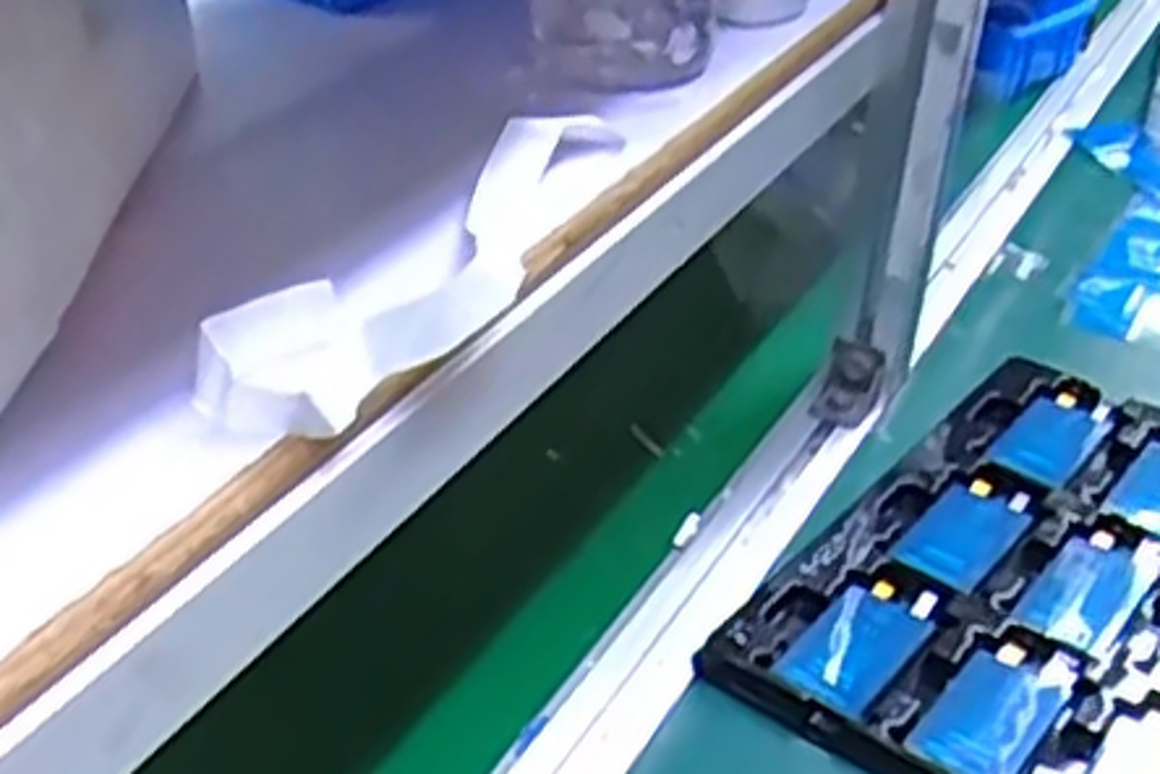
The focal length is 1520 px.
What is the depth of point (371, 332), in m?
0.473
